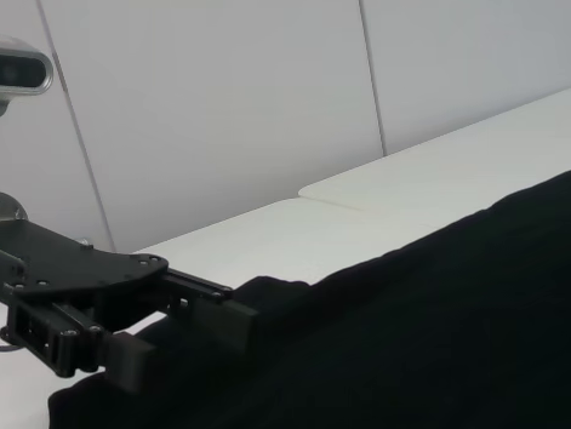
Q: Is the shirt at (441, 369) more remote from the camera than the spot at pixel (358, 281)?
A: no
